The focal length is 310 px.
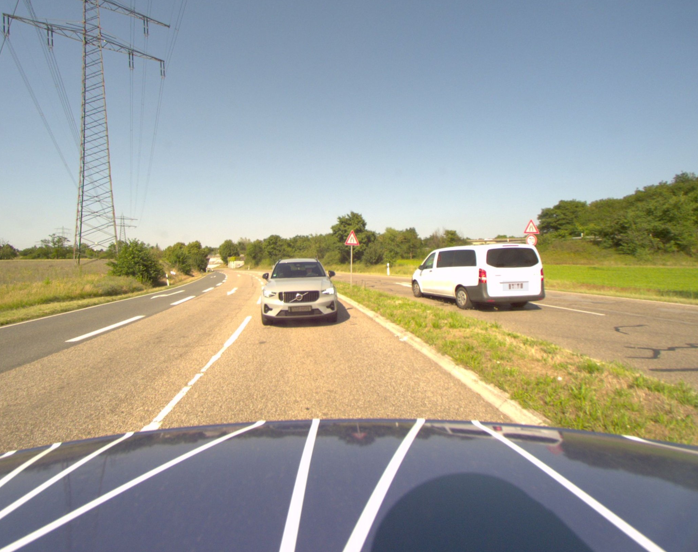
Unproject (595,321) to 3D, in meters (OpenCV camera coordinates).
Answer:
(5.88, 1.07, 8.27)

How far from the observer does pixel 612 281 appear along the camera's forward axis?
72.6 ft

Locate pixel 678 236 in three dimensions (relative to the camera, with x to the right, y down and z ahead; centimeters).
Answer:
(4033, -502, 4302)

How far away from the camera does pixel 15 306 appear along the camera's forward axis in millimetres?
10569

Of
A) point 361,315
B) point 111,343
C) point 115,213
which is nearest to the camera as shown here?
point 111,343

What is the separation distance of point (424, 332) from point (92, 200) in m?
67.6

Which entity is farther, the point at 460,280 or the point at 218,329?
the point at 460,280

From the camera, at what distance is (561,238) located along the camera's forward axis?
56096 millimetres

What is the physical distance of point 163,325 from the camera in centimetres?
838

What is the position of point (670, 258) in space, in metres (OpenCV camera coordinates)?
(36.85, -2.15, 40.33)

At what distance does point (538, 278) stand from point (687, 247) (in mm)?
51571

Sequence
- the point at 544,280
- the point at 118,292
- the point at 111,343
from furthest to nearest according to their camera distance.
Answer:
the point at 118,292
the point at 544,280
the point at 111,343

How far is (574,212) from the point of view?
85574mm

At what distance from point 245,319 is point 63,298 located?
11.0 metres

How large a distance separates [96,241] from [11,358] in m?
56.6

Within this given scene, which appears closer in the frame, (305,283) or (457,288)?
(305,283)

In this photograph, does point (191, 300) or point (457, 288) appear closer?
point (457, 288)

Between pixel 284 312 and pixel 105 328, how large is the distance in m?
5.55

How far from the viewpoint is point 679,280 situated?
2242 centimetres

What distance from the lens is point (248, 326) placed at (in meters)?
8.05

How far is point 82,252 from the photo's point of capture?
51288mm

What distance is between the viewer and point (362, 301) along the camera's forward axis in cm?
1115

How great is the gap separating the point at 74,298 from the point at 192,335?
469 inches
